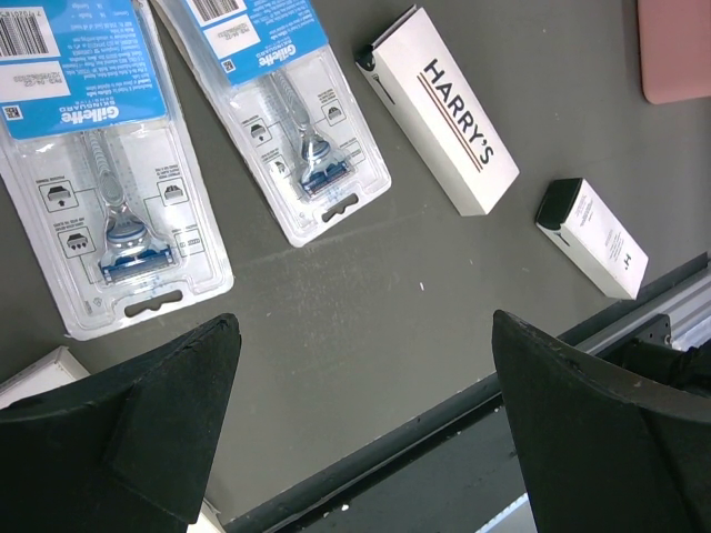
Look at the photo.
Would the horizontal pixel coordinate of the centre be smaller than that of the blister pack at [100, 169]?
no
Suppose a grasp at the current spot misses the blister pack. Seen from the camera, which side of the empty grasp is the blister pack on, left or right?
left
